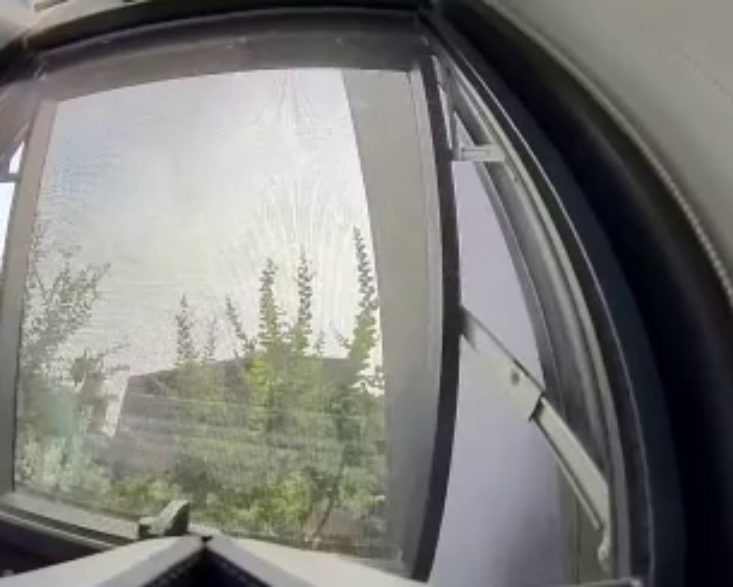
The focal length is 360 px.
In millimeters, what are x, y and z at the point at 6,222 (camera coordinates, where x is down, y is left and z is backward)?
(-150, 556, -399)

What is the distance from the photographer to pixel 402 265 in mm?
544

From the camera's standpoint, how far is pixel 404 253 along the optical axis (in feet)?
1.801

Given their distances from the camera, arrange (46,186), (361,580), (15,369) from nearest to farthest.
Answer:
(361,580), (15,369), (46,186)

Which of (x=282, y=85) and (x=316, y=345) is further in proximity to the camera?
(x=282, y=85)

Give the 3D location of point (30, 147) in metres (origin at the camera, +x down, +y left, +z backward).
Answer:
(-0.290, 0.537, -0.439)

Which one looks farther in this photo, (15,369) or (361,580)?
(15,369)

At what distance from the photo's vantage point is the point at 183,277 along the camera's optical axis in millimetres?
477

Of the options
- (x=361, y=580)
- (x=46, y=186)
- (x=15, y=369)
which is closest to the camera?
(x=361, y=580)

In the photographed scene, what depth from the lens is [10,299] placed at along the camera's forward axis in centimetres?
38.7

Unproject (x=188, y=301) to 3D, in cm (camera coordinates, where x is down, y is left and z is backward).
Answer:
(0.6, 24.4, -47.3)

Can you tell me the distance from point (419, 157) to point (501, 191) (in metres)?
0.187

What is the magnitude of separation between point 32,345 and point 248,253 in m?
0.381

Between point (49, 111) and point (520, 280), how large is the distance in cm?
78.1

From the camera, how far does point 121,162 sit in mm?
496

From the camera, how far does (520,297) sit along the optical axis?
0.403 m

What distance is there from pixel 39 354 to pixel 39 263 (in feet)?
0.515

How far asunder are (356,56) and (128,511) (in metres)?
0.804

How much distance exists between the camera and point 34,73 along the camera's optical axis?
0.437 meters

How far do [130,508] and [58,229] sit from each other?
1.550 feet

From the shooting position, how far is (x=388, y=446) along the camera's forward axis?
48.1 centimetres

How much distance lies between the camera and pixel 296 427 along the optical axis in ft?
1.543

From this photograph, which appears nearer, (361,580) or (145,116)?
(361,580)
